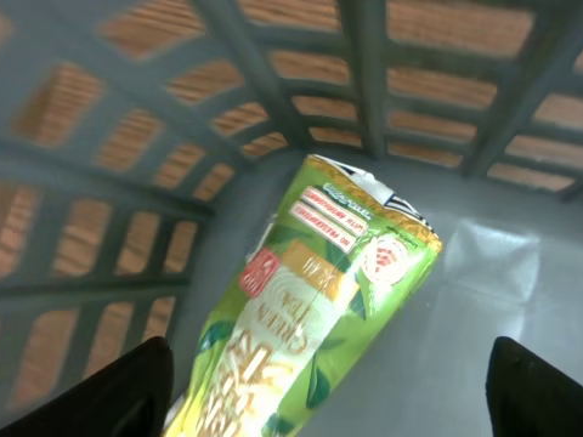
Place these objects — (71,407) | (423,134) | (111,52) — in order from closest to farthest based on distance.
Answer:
(71,407), (111,52), (423,134)

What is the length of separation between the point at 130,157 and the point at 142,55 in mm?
31

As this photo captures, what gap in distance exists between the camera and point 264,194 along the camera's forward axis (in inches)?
6.79

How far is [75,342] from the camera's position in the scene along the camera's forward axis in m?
0.12

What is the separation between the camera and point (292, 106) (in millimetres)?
128

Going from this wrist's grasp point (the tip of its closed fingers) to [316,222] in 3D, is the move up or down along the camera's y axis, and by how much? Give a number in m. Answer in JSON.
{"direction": "up", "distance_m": 0.033}

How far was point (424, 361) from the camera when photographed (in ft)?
0.51

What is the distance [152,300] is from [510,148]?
0.431 feet

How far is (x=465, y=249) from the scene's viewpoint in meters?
0.15

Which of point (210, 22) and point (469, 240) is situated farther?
point (469, 240)

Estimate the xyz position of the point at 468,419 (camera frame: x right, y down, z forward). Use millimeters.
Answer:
(70, 79, 149)

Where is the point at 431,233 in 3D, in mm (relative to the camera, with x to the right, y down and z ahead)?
(49, 5, 134)

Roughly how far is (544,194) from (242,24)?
0.364ft

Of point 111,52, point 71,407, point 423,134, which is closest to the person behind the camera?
point 71,407

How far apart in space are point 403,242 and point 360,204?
0.02 meters

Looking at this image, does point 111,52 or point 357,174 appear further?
point 357,174

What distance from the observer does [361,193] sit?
0.13 metres

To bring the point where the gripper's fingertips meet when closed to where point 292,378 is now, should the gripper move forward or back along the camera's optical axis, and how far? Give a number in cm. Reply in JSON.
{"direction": "forward", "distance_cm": 2.9}

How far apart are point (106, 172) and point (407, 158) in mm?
96

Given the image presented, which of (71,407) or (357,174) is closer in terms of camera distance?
(71,407)

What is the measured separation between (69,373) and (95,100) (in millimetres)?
82

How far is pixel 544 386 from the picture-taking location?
6.3 centimetres

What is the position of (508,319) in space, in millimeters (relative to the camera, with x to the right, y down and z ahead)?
(85, 40, 147)

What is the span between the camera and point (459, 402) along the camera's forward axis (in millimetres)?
150

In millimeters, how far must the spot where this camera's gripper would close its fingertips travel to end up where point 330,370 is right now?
36

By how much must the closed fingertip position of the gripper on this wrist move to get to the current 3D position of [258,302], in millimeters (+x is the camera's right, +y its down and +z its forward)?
(-18, -7, 34)

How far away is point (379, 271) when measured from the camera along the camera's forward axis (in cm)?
12.6
